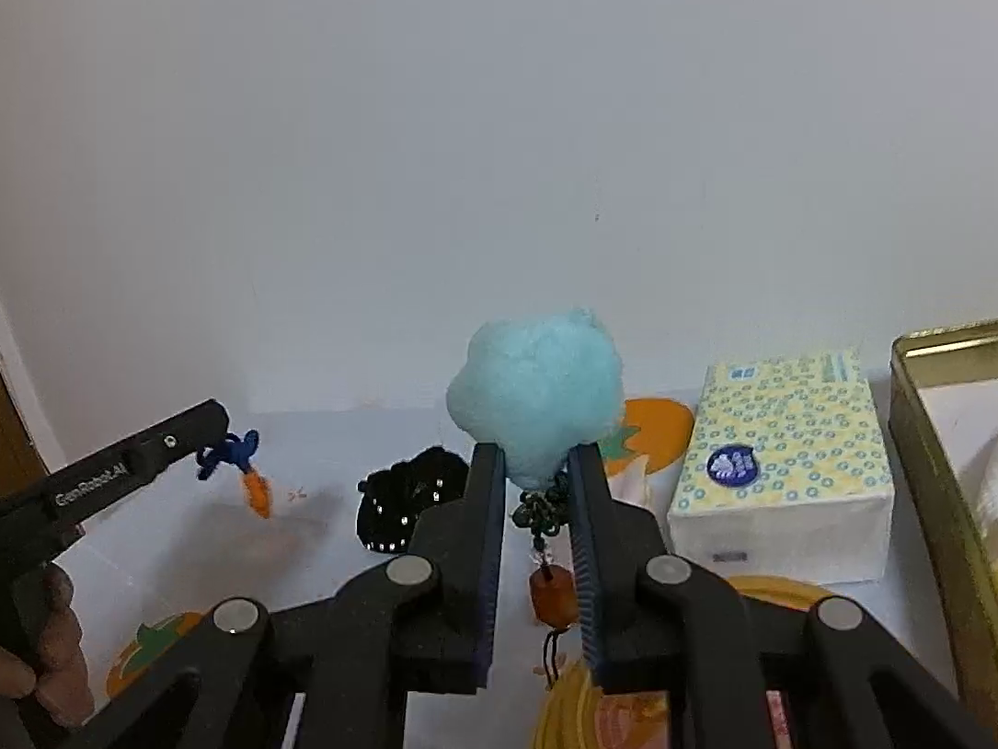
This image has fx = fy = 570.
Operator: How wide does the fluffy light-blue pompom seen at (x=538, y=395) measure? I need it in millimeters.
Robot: 38 millimeters.
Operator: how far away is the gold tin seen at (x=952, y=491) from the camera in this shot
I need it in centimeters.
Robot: 15.1 centimeters.
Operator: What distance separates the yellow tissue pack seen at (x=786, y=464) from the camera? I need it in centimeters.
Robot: 19.0 centimeters.
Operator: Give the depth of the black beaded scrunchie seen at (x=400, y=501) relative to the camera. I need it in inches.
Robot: 11.0 inches.
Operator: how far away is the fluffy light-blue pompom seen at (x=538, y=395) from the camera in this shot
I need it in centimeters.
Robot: 11.7 centimeters.
